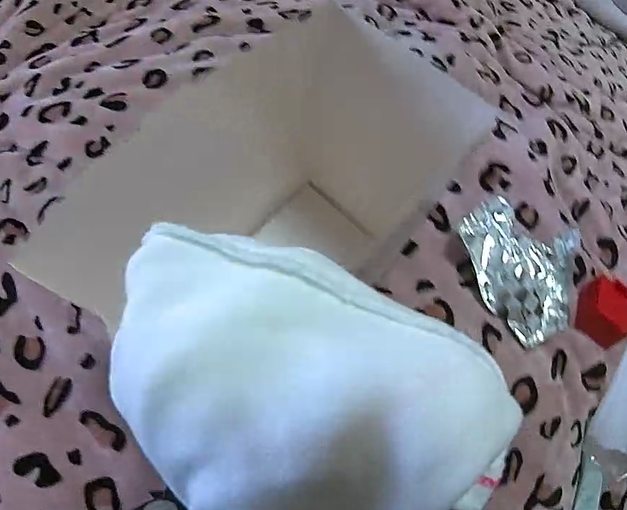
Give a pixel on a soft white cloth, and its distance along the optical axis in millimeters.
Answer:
(296,407), 62 millimeters

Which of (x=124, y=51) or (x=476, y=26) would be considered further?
(x=476, y=26)

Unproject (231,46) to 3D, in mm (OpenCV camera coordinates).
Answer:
(-89, -247, 470)

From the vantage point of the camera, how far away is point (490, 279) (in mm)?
365

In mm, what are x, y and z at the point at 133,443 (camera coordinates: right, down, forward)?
(-141, 145, 301)

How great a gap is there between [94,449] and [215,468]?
12.03 inches

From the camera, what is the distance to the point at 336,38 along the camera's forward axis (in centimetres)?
20.8

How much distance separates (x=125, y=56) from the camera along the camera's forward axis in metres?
0.449

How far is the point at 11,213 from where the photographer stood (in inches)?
13.68

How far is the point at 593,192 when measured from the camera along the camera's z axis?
457mm

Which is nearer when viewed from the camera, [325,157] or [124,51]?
[325,157]

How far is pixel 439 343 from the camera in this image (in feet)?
0.238

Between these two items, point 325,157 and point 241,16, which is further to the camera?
point 241,16

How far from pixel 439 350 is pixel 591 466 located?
394mm

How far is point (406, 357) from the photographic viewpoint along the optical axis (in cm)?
6.9

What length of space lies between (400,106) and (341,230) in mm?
165

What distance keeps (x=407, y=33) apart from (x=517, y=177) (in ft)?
0.759

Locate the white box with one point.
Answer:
(289,120)

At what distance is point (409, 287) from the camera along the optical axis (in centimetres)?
36.6
